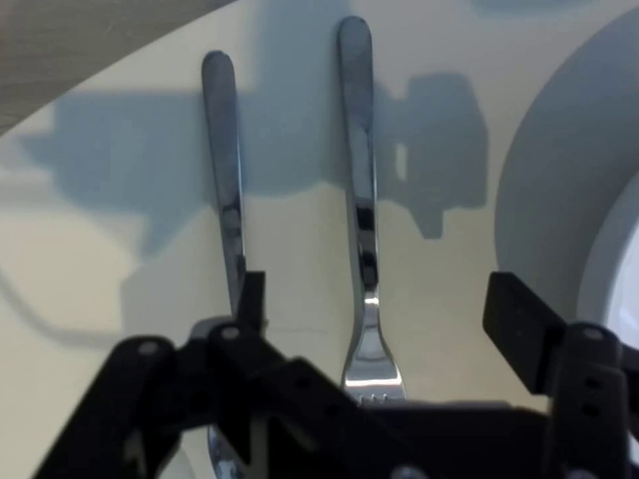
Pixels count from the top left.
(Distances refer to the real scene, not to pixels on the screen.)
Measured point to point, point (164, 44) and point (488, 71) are 13.1 centimeters apart.
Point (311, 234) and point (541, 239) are 9.6 centimeters apart.
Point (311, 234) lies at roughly 21.0 centimeters from the camera.
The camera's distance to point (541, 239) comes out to 21.2 centimeters.
